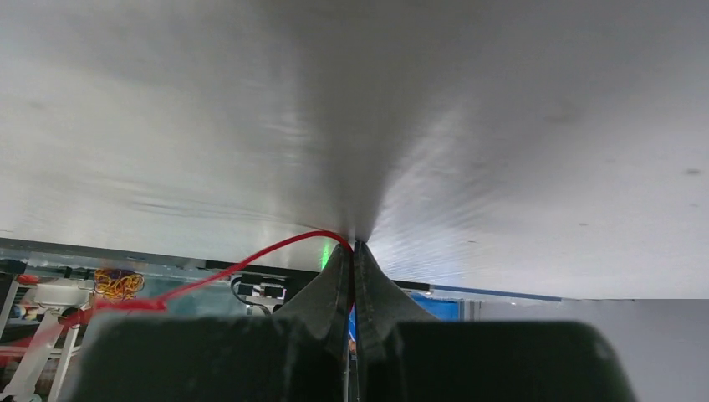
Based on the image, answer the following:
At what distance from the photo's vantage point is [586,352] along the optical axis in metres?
0.030

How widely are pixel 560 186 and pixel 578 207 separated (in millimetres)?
16

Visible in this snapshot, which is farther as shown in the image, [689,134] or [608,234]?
[608,234]

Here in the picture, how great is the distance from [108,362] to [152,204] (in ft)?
0.302

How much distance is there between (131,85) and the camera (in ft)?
0.151

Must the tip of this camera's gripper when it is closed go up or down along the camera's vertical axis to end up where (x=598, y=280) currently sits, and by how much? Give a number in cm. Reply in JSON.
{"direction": "down", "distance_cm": 2.4}

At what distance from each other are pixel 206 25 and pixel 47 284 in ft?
3.821

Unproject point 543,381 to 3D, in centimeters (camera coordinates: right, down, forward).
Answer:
(1.5, 1.4, 2.9)

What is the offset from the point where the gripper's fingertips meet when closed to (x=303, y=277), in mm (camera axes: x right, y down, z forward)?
(-44, 47, 169)

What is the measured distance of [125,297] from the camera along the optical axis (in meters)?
0.663

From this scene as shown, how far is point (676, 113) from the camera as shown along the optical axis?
0.043m

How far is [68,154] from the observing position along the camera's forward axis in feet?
0.239

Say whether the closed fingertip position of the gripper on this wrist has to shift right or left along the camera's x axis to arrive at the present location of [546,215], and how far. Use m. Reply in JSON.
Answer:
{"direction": "right", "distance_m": 0.047}

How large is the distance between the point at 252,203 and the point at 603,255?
0.410 feet

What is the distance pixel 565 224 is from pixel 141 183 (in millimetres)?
109

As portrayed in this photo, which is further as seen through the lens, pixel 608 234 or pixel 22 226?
pixel 22 226

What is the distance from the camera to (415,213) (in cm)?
9.4

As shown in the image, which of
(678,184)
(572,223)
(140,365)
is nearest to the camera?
(140,365)

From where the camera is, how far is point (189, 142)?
6.2cm

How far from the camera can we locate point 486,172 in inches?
2.50

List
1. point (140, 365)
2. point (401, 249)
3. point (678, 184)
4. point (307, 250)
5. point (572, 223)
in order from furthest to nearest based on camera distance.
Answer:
point (307, 250), point (401, 249), point (572, 223), point (678, 184), point (140, 365)

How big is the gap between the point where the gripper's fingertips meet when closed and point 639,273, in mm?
133

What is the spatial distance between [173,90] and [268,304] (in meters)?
0.317

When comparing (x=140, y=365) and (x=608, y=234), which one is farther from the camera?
(x=608, y=234)

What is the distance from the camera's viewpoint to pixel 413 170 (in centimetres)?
6.6

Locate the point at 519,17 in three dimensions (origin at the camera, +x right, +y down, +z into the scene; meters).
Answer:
(0.014, -0.016, 0.032)

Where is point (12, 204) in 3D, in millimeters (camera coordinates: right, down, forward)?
(-125, 0, 131)
